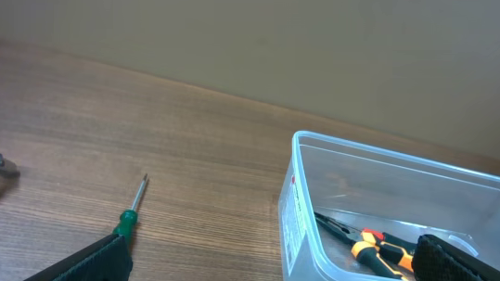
Operator: In the left-right direction, how far is the screwdriver at (128,219) from the fingers (mm)? Number only. Use signs: + is right.
Robot: -133
Operator: how much left or right till im lined up with the container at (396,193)
In mm, please. Number only. Positive means right.
Robot: 157
Operator: Suppose you drive the end effector forward by 400 millimeters. Would you still come up short of the container? Yes or no?
Robot: No
Operator: How much more forward travel do the fingers need to be level with the screwdriver at (128,219) (mm)? Number only.
Robot: 145
